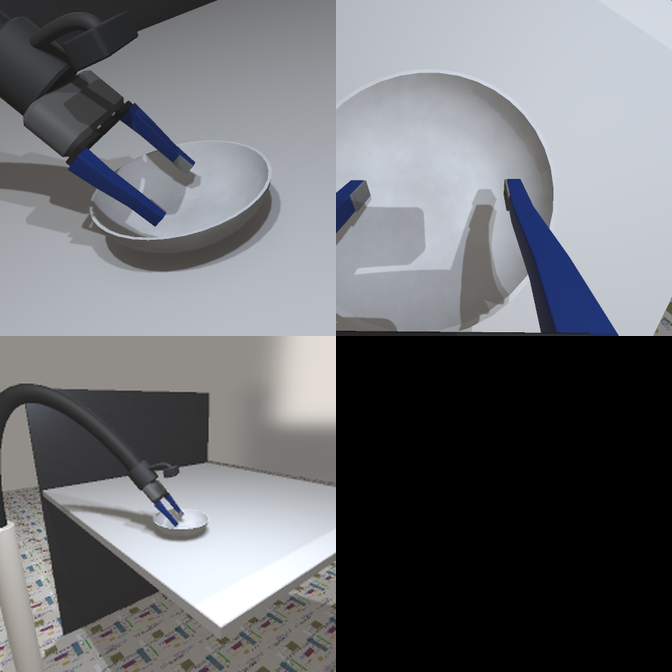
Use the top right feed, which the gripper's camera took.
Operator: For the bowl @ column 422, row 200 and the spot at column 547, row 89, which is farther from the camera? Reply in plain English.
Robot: The more distant is the spot at column 547, row 89.
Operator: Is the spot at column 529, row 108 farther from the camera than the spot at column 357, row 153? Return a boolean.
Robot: True
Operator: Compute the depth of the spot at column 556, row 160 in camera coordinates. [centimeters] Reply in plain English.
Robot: 19.7 cm from the camera.
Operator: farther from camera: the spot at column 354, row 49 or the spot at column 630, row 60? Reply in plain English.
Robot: That would be the spot at column 630, row 60.
